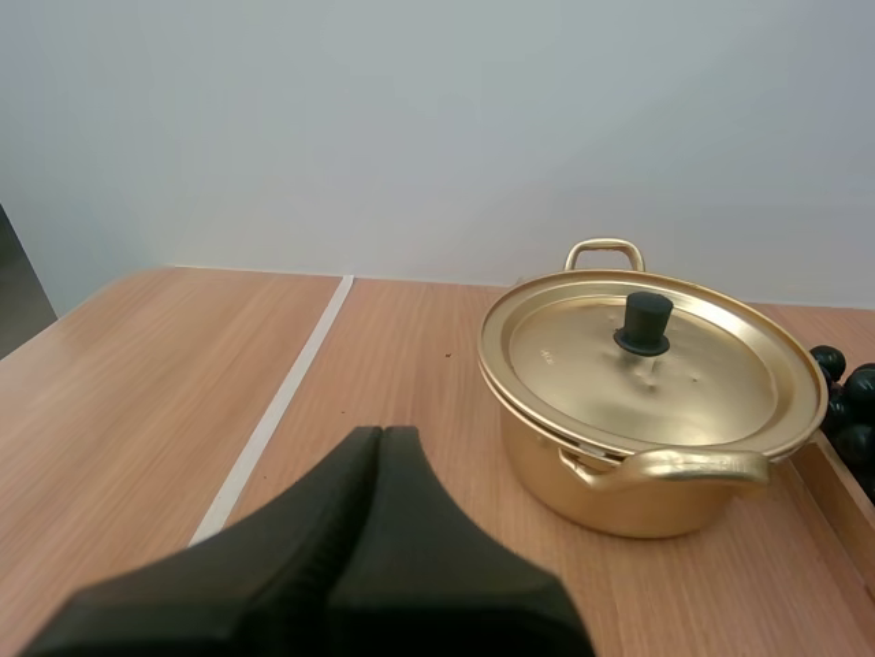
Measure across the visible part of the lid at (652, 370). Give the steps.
Real size ≈ 17.0 cm
Opposite edges: (508, 293), (795, 446)
Size in the image = √((795 − 508)² + (446 − 293)²) = 325 px
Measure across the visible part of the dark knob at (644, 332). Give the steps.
Real size ≈ 3.2 cm
Opposite edges: (637, 355), (656, 295)
Size in the image = √((656 − 637)² + (355 − 295)²) = 63 px
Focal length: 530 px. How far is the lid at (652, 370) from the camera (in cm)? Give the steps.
Depth = focal length × real size / size in the image = 530 × 17.0 / 325 = 27.7 cm
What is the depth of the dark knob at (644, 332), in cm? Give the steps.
Depth = focal length × real size / size in the image = 530 × 3.2 / 63 = 26.9 cm
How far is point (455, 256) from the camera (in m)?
0.488
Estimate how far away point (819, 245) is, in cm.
44.3
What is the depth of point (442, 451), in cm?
31.7
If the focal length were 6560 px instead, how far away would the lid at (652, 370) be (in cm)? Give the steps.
Depth = focal length × real size / size in the image = 6560 × 17.0 / 325 = 343.1 cm
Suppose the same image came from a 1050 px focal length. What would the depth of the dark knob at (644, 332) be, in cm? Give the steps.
Depth = focal length × real size / size in the image = 1050 × 3.2 / 63 = 53.3 cm
